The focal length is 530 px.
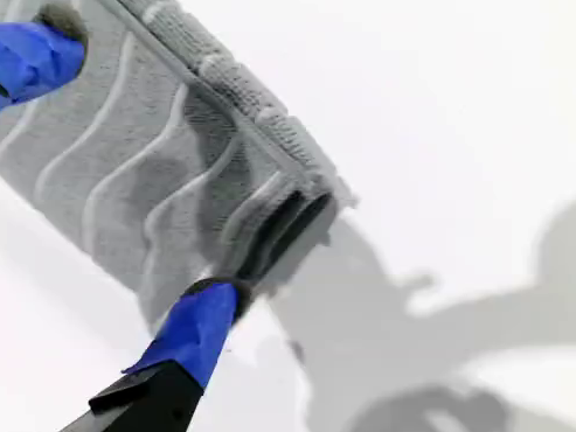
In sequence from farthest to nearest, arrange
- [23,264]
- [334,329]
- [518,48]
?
[23,264] > [334,329] > [518,48]

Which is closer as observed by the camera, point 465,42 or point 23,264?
point 465,42

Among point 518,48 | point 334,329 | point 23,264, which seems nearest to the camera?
point 518,48

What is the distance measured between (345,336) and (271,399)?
0.05 meters

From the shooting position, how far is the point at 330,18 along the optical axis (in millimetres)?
173

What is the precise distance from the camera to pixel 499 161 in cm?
16.5

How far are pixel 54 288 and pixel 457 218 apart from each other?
19.5cm

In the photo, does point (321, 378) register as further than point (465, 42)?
Yes

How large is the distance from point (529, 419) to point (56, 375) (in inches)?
8.85

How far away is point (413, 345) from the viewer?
7.53 inches

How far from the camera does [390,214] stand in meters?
0.18

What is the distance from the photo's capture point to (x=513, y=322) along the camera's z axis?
0.18 m

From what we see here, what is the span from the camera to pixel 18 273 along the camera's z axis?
0.879 ft

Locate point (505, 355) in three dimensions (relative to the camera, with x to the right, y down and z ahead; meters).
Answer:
(0.074, 0.047, 0.180)

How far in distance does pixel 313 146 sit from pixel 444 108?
0.04m

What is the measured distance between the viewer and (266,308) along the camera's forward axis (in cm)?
21.1

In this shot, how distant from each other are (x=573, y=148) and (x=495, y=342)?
68 mm

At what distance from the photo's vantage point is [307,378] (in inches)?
8.32

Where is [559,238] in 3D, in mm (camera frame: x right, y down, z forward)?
(83, 7, 164)

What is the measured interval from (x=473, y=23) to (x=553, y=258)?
0.07 meters

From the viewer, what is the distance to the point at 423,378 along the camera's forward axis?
0.19 m

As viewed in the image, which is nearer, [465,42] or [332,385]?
[465,42]

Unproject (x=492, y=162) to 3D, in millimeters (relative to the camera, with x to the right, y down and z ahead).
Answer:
(63, -16, 166)
